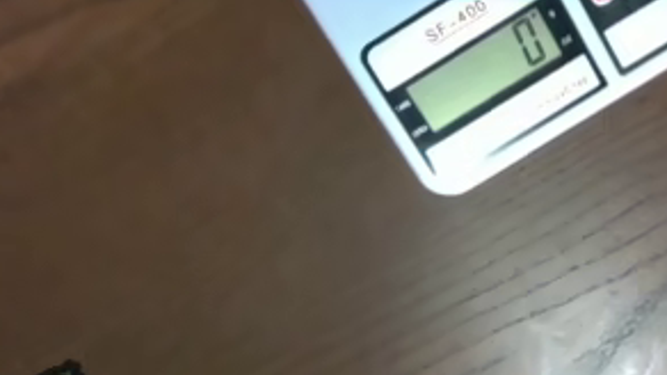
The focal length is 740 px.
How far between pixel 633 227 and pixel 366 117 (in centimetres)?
10.8

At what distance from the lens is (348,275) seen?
11.23 inches

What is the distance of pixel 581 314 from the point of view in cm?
27.5

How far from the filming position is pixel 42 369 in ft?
1.010

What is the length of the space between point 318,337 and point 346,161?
69 mm

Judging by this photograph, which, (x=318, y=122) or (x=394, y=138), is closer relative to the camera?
(x=394, y=138)

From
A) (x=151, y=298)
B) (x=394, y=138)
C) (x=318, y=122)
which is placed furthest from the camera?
(x=151, y=298)

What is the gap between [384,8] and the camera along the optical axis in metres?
0.244

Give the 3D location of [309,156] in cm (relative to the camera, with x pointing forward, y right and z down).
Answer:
(27.9, -0.8, -1.1)

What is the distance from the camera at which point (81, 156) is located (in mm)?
291

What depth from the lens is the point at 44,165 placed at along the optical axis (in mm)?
293

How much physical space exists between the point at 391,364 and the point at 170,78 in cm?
13.5

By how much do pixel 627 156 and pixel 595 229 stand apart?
0.030 m

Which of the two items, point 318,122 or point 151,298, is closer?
point 318,122

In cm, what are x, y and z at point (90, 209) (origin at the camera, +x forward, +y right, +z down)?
(29.4, -8.8, 0.8)

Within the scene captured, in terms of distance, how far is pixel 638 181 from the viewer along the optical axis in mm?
264

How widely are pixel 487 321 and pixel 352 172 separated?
0.251ft

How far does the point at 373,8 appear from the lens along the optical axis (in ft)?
0.802

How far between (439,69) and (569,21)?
1.86 inches

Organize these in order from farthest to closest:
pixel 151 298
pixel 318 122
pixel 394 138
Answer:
pixel 151 298 → pixel 318 122 → pixel 394 138

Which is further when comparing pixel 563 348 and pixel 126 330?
pixel 126 330

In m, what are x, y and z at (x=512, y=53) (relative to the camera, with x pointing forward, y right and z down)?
(0.245, 0.061, -0.045)

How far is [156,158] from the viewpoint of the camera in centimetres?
28.7
